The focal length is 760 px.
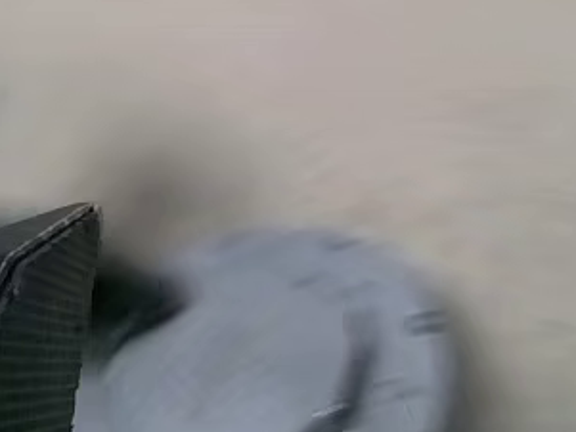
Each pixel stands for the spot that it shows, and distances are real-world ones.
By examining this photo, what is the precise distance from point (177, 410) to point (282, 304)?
0.031 meters

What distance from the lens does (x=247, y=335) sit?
158mm

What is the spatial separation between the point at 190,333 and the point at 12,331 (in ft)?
0.298

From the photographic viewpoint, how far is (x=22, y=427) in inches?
2.90

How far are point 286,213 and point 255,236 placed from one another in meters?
0.056

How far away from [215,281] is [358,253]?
33 mm

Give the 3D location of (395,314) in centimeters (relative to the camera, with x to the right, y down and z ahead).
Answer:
(2.2, 2.0, 15.9)

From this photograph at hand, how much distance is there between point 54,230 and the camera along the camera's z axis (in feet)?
0.289

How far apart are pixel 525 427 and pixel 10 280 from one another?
0.127m

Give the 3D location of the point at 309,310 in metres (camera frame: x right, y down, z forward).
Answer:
(0.004, 0.019, 0.160)

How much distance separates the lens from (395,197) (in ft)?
0.763

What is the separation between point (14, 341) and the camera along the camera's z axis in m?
0.072

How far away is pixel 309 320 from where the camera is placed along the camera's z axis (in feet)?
0.517

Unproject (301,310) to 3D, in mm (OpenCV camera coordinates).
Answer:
(3, 19, 160)

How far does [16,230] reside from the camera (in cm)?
8.7

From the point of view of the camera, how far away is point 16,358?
7.2 centimetres

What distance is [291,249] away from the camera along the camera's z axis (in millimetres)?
177
